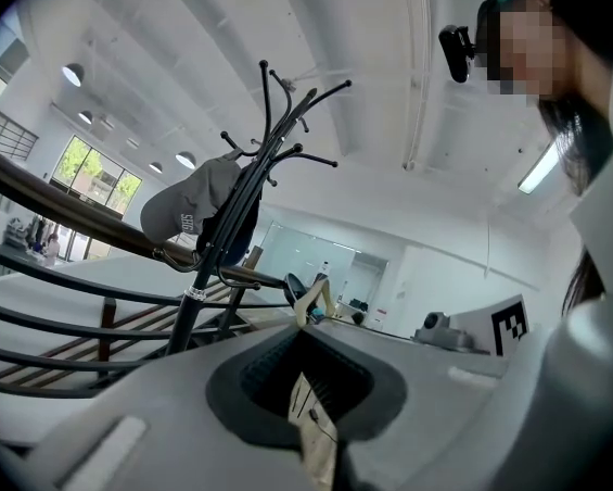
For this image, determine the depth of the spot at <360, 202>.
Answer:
It's 2.495m away.
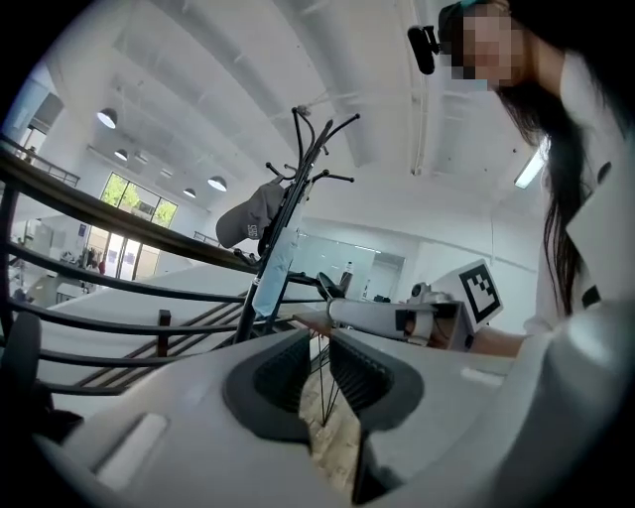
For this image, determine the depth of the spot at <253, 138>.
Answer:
It's 2.764m away.
